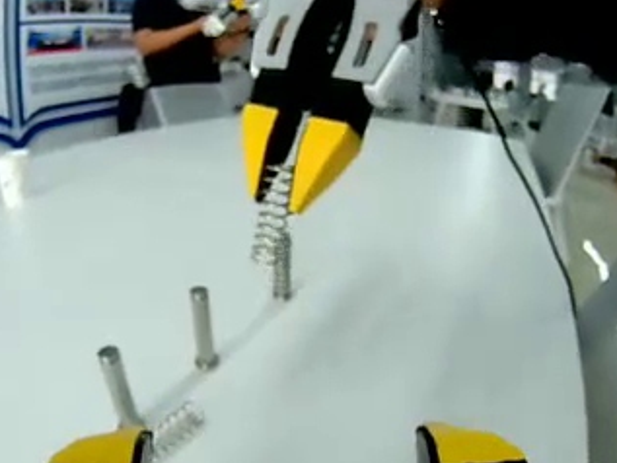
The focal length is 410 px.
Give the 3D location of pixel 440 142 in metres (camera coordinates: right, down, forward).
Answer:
(0.394, -0.261, 1.160)

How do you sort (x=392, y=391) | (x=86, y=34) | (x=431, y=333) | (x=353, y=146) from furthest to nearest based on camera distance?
1. (x=86, y=34)
2. (x=431, y=333)
3. (x=392, y=391)
4. (x=353, y=146)

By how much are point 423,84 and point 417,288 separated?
10.393ft

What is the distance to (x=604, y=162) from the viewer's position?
4.248 metres

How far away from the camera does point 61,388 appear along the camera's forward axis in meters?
0.222

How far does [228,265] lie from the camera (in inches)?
15.74

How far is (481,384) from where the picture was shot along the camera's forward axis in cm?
25.1

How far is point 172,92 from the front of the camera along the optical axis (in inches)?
56.79

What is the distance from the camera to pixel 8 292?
0.319 metres

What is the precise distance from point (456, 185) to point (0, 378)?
0.727m

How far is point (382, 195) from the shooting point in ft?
2.075

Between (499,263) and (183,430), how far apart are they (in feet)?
1.198

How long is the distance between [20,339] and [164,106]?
1312 millimetres

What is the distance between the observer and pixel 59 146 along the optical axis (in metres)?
2.099

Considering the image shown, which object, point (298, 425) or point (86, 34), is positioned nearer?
point (298, 425)

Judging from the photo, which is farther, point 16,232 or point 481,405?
point 16,232

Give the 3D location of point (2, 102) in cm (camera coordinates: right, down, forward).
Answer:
(-161.8, -71.0, 168.3)

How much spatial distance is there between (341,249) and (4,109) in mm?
2191

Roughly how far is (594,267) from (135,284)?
249.1 centimetres

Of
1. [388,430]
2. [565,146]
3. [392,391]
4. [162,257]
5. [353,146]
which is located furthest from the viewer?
[565,146]

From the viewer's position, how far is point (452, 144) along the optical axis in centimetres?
113.9

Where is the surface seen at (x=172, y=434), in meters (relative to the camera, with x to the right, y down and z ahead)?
(-0.075, 0.114, 0.202)

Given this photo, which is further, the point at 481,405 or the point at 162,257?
the point at 162,257
